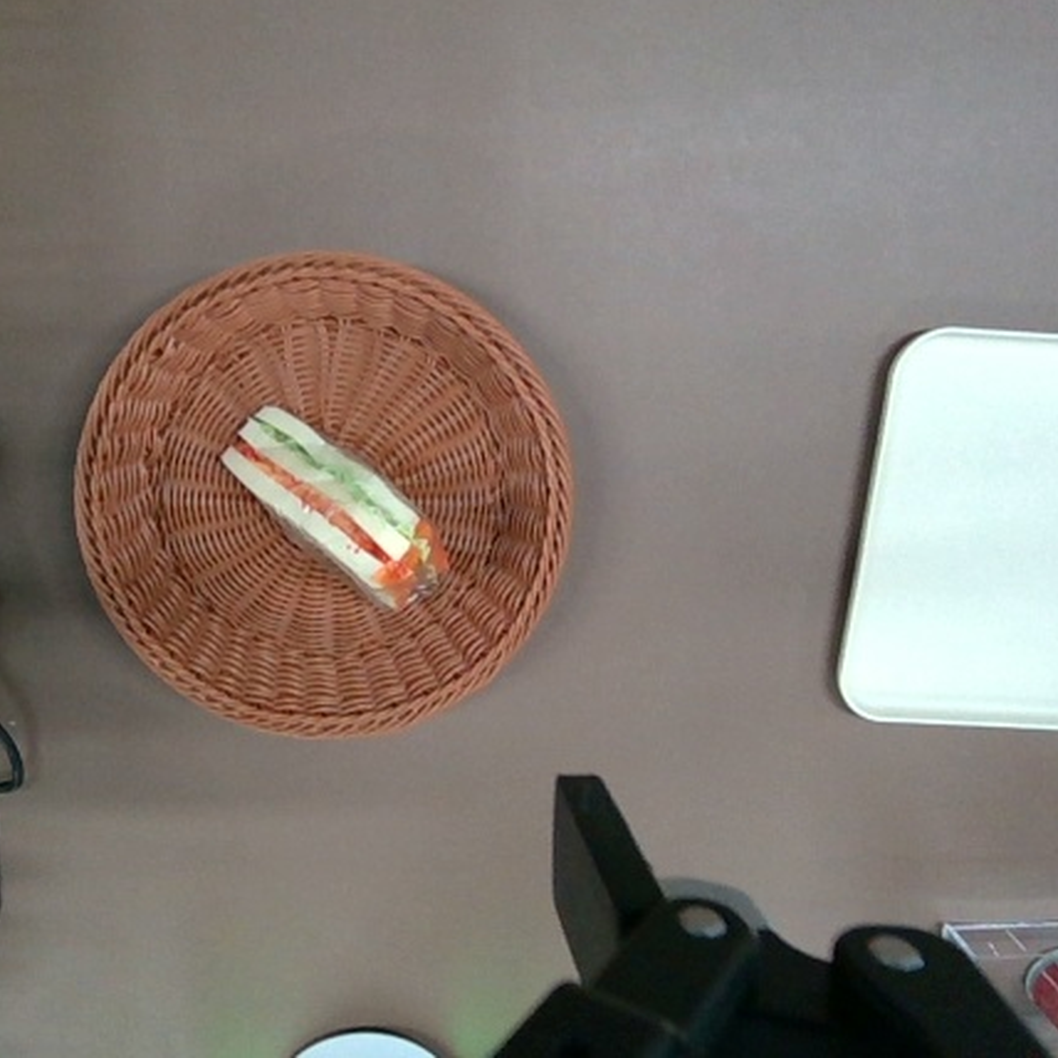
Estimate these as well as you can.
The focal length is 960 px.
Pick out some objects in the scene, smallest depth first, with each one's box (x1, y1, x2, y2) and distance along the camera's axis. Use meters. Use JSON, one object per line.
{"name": "wrapped sandwich", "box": [222, 405, 447, 608], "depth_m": 0.521}
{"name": "brown wicker basket", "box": [77, 252, 571, 737], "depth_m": 0.589}

